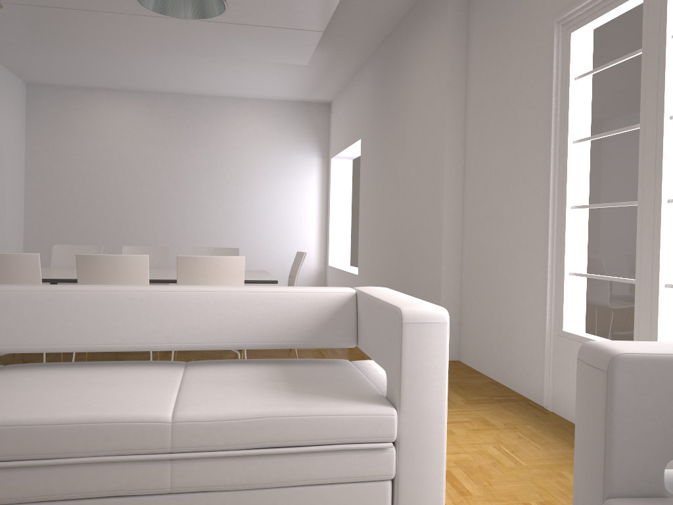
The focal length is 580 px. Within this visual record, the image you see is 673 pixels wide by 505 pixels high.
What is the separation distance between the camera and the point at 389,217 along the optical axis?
6.78m

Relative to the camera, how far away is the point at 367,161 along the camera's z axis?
7.90 m

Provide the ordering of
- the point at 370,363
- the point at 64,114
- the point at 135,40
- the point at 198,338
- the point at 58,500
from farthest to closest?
the point at 64,114, the point at 135,40, the point at 370,363, the point at 198,338, the point at 58,500

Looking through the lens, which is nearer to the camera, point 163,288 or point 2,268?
point 163,288

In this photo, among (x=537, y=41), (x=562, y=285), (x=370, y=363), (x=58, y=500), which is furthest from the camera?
(x=537, y=41)

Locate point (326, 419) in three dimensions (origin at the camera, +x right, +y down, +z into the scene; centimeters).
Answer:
(-3, 60, 194)

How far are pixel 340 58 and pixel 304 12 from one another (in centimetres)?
216

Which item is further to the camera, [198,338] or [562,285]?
[562,285]

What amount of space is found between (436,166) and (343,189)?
5.34 m

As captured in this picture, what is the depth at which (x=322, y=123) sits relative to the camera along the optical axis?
10.7 metres

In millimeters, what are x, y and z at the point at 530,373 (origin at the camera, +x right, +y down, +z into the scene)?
(1325, 909, 3989)

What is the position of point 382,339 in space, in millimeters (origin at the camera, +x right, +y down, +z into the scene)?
(175, 375, 2201)

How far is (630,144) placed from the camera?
3119 millimetres

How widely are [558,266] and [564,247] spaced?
0.43ft

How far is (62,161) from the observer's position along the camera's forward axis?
990 centimetres

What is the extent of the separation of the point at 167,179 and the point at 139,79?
1757 mm

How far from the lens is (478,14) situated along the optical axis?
4928 millimetres

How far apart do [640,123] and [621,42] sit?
1.77ft

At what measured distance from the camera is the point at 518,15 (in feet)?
13.9

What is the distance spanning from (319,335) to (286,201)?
8.20 m

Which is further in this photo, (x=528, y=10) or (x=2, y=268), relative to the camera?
(x=528, y=10)

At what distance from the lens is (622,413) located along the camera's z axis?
54.5 inches

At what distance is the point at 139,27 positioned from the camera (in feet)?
21.0
